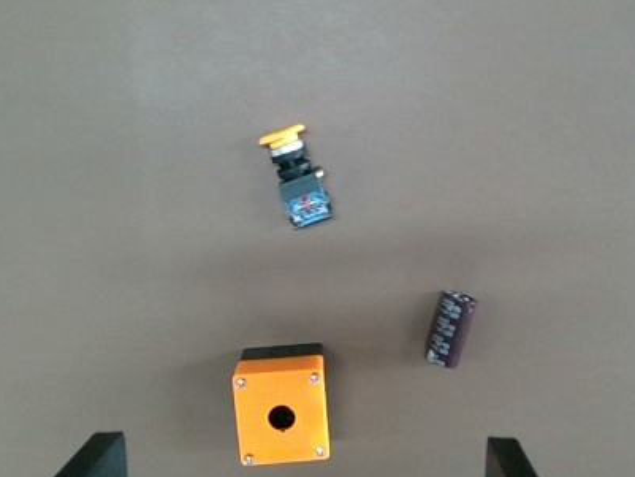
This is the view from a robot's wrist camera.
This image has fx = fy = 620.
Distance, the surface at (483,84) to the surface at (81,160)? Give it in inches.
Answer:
13.4
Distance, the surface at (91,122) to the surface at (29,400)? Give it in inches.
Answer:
9.9
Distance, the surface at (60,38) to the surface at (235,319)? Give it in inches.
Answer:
10.6
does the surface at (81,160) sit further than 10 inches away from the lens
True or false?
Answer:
true
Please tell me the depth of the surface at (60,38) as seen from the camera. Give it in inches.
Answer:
19.6
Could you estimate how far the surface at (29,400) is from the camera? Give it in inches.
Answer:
21.9
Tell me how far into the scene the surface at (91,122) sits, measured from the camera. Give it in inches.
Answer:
20.1
